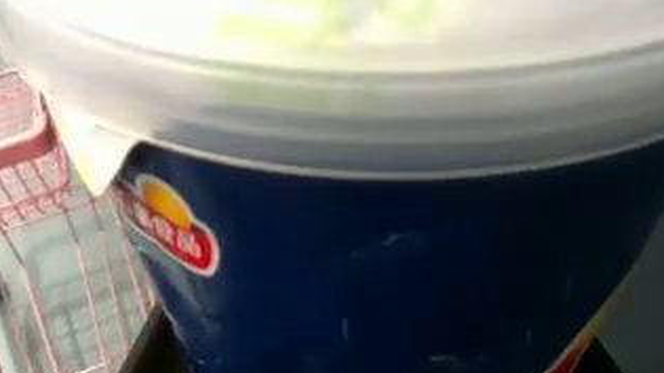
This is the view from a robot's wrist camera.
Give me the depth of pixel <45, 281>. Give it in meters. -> about 1.406 meters
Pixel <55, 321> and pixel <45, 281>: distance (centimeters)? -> about 10.9 centimeters
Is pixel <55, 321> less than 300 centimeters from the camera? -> yep
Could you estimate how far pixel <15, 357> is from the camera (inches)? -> about 50.9 inches
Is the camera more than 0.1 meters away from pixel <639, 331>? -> yep
